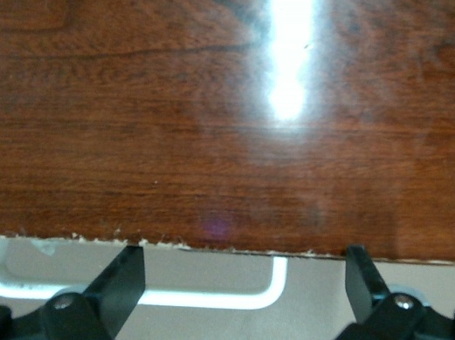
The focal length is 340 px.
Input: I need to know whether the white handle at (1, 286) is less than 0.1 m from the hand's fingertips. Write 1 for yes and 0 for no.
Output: 0
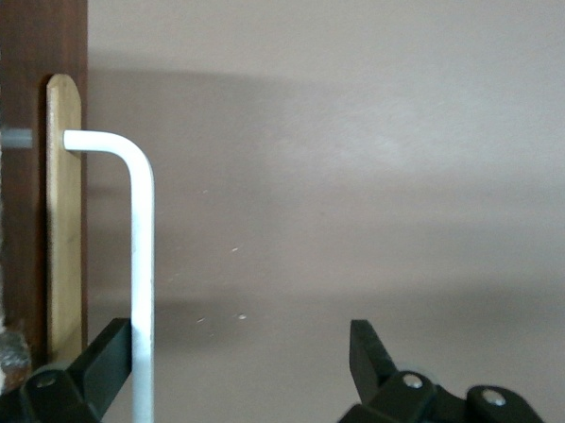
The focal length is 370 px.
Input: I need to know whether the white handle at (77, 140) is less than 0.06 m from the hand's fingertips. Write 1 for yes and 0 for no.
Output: 0
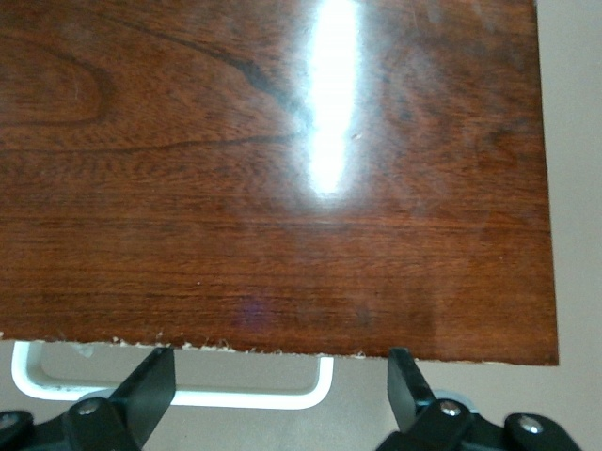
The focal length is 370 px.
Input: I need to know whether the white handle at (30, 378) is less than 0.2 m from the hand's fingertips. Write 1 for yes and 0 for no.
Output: 1
